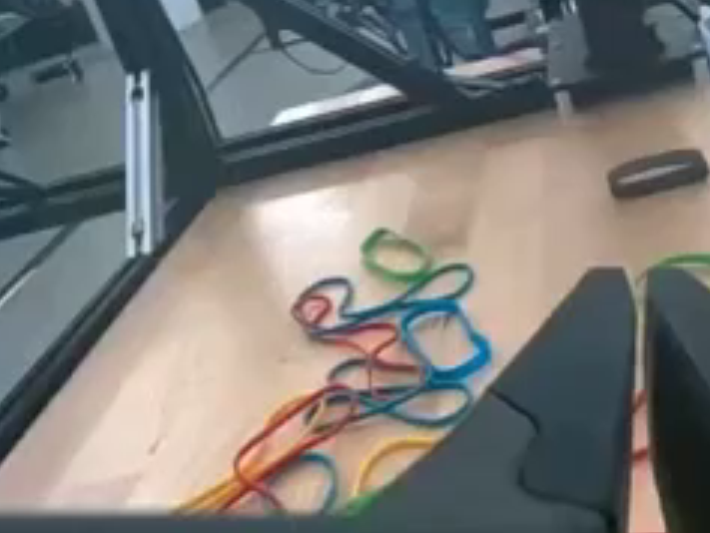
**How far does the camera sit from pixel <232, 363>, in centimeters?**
Approximately 54.5 cm

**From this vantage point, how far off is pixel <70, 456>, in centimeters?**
Approximately 52.1 cm

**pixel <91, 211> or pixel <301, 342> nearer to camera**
Pixel <301, 342>

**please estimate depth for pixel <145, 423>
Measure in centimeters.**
Approximately 52.0 cm

